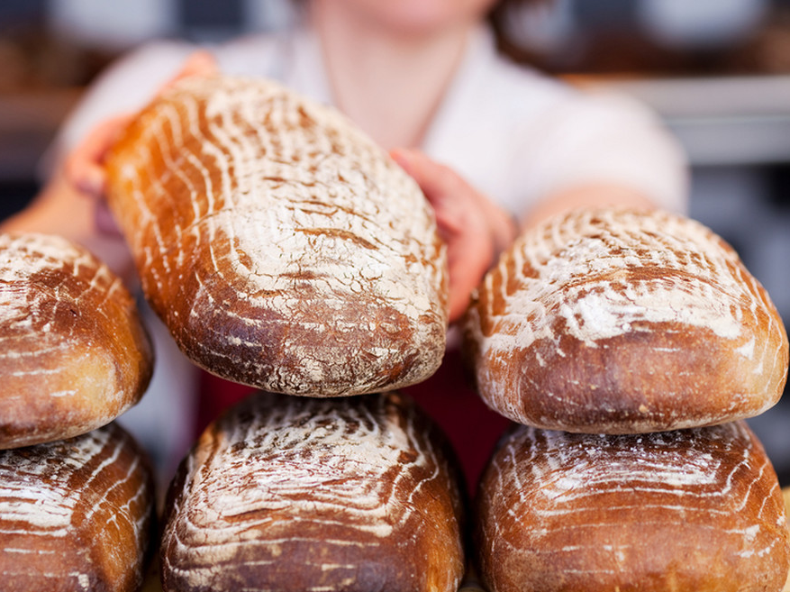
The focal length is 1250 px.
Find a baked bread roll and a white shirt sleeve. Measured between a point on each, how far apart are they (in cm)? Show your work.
Baked bread roll: pixel (278, 241), depth ≈ 58.4 cm
White shirt sleeve: pixel (602, 150), depth ≈ 89.6 cm
Offset across the image ≈ 24.3 cm
Depth offset = 89.6 - 58.4 = 31.2 cm
Total distance = sqrt(offset across the image^2 + depth offset^2) = sqrt(24.3^2 + 31.2^2) = 39.5 cm
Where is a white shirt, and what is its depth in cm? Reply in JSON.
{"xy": [462, 133], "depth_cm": 95.5}
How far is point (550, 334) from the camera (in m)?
0.581
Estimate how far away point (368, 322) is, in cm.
56.8
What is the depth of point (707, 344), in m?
0.565
